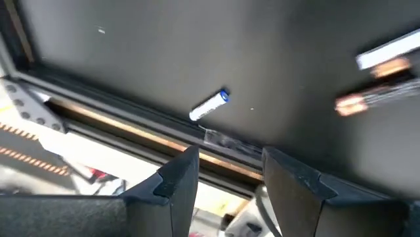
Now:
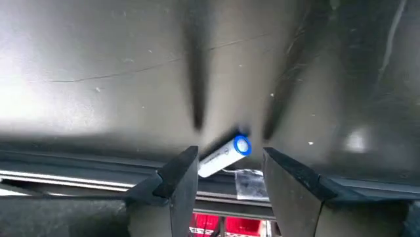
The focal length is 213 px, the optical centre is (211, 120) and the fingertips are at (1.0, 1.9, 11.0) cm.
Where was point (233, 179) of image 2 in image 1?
[203, 131]
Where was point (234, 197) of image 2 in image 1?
[201, 141]
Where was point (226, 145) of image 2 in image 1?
[211, 99]
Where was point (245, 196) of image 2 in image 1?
[209, 142]
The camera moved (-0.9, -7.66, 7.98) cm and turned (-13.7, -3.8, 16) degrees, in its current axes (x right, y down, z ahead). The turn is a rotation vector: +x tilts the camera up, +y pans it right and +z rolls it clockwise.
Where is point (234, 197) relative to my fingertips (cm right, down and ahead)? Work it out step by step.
Same point in image 1: (201, 141)
Lens distortion: small
Corrected for the turn = (201, 141) rotated by (13.7, 3.8, -16) degrees = (214, 90)
Shift in y = 90 - 197 = -107 px
Pixels from centre = 90 - 120 = -30 px
Depth = (focal length * move down - pixels from centre * move ahead) / shift = (213 * (-7.66) - (-30) * 7.98) / (-107) = (-1631.58 - (-239.4)) / (-107) = -1392.18 / (-107) = 13.0 cm
Right of the camera = (x - centre x) * depth / focal length = (234 - 211) * 13.0 / 213 = 1.4 cm
Down from the camera = (y - centre y) * depth / focal length = (197 - 120) * 13.0 / 213 = 4.7 cm
From the fingertips = (right, down, depth) - fingertips = (1.4, 4.7, 13.0) - (1.0, 1.9, 11.0) = (0.4, 2.8, 2.0) cm
Between the fingers? no
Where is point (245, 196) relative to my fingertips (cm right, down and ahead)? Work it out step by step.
Same point in image 1: (209, 142)
Lens distortion: small
Corrected for the turn = (209, 142) rotated by (13.7, 3.8, -16) degrees = (222, 89)
Shift in y = 89 - 196 = -107 px
Pixels from centre = 89 - 120 = -31 px
Depth = (focal length * move down - pixels from centre * move ahead) / shift = (213 * (-7.66) - (-31) * 7.98) / (-107) = (-1631.58 - (-247.38)) / (-107) = -1384.2 / (-107) = 12.9 cm
Right of the camera = (x - centre x) * depth / focal length = (245 - 211) * 12.9 / 213 = 2.1 cm
Down from the camera = (y - centre y) * depth / focal length = (196 - 120) * 12.9 / 213 = 4.6 cm
From the fingertips = (right, down, depth) - fingertips = (2.1, 4.6, 12.9) - (1.0, 1.9, 11.0) = (1.1, 2.7, 1.9) cm
Between the fingers? no
